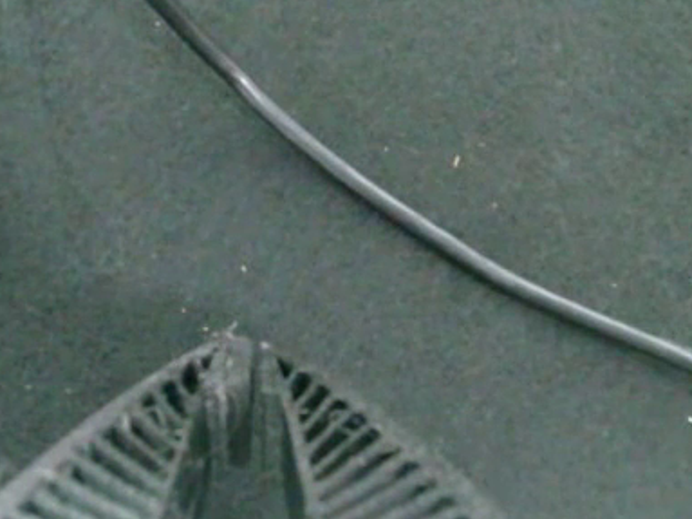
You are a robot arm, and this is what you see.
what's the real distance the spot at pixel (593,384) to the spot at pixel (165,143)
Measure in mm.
99

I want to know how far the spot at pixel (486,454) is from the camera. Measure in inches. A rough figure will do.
6

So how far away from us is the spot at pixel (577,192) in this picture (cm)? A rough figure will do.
17

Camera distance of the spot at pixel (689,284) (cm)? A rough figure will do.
16

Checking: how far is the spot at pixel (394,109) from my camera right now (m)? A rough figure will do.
0.17

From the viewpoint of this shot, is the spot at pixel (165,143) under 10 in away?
Yep.

